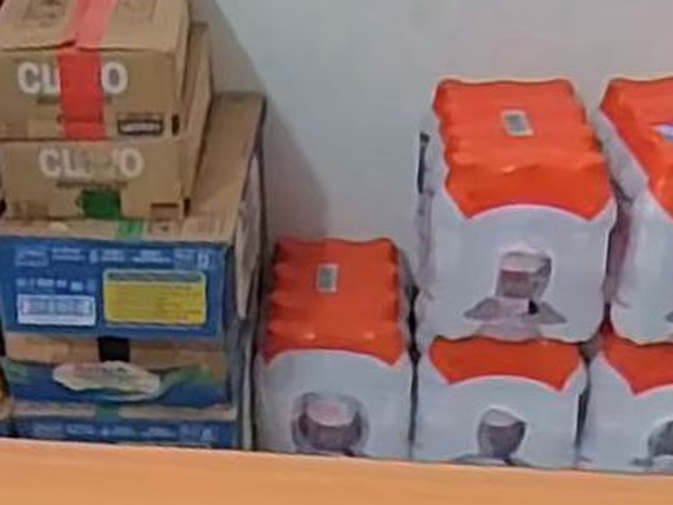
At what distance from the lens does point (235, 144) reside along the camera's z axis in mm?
1452

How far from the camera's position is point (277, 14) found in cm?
162.3

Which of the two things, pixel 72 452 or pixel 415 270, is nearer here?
pixel 72 452

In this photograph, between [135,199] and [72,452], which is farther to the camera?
[135,199]

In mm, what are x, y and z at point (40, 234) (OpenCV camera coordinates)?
(-340, -22, 1280)

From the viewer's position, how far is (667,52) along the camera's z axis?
161.3 cm

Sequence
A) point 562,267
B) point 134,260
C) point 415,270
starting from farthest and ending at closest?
point 415,270 > point 562,267 > point 134,260

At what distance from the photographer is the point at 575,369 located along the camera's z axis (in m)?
1.486

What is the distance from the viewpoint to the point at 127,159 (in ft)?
4.081

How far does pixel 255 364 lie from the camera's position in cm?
149.0

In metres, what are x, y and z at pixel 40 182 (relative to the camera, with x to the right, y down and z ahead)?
(-0.334, -0.080, 1.261)

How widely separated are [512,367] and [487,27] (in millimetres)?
471

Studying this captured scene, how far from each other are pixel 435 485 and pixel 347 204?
119.8 centimetres

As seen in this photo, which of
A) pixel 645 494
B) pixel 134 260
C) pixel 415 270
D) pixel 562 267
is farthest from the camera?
pixel 415 270

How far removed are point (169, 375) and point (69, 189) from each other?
9.43 inches

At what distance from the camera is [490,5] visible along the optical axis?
63.12 inches

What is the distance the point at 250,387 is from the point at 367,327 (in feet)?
0.562

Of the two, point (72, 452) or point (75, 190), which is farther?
point (75, 190)

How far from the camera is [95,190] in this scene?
49.60 inches

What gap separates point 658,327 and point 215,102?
0.624 metres

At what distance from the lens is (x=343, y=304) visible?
5.010 ft

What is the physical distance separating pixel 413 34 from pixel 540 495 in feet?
3.904

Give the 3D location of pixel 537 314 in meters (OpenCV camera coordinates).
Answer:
(0.240, 0.076, 1.439)
